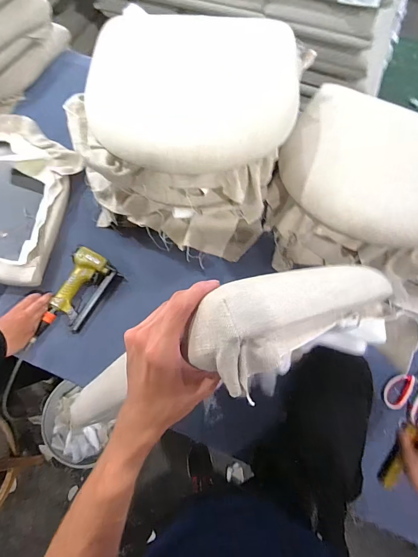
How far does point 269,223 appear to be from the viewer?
3.025 ft

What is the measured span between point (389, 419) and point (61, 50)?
5.162 feet

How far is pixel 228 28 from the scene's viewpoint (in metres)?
0.815

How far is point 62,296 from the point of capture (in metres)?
0.839

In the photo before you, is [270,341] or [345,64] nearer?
[270,341]

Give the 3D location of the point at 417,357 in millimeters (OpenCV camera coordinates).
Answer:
(496, 187, 797)

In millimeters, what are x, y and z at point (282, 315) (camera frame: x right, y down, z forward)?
(64, 32, 294)

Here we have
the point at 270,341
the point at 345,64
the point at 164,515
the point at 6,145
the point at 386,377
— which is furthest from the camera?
the point at 345,64

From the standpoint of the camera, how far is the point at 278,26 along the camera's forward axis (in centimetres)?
82.1

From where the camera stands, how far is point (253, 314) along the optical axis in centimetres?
27.2

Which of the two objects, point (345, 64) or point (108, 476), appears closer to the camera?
point (108, 476)

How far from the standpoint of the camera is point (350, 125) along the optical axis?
31.53 inches

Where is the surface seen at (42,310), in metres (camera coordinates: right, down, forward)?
(-0.407, 0.078, 0.818)

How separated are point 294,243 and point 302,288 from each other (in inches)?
23.91

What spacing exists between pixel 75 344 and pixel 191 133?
22.17 inches

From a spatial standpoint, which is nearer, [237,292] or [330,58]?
[237,292]

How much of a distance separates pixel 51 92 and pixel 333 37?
105.2 centimetres

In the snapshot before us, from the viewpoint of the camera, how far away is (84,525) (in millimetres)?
317

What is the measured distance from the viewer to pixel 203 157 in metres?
0.626

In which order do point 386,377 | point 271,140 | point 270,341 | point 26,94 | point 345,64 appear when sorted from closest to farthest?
point 270,341 → point 271,140 → point 386,377 → point 26,94 → point 345,64

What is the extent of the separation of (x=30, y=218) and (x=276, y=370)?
0.742m

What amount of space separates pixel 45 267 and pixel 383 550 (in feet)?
4.964

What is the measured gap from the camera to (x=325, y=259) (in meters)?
0.894
